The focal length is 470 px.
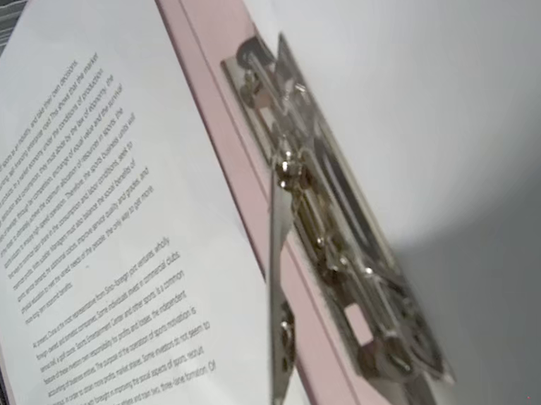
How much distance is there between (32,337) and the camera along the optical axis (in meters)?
0.245

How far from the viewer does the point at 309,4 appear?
0.081 metres

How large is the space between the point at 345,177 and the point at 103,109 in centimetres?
11.8

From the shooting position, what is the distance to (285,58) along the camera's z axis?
0.321ft

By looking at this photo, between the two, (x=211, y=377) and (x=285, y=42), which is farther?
(x=211, y=377)

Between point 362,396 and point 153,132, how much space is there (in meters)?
0.099

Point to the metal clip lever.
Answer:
[276, 265]

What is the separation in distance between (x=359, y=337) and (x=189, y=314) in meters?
0.077

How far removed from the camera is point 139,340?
184mm

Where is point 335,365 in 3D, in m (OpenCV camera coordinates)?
(0.017, 0.039, 0.122)

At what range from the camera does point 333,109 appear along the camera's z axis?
87 millimetres

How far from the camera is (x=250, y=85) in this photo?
0.371 ft

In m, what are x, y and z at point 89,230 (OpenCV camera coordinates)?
(-0.074, 0.011, 0.194)

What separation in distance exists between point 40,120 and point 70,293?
2.86 inches

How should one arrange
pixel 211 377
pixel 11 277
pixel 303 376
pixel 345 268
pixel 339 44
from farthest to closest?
pixel 11 277 → pixel 211 377 → pixel 303 376 → pixel 345 268 → pixel 339 44

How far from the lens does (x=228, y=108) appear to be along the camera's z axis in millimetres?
126

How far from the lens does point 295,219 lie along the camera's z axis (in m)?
0.105

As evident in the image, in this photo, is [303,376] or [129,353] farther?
[129,353]
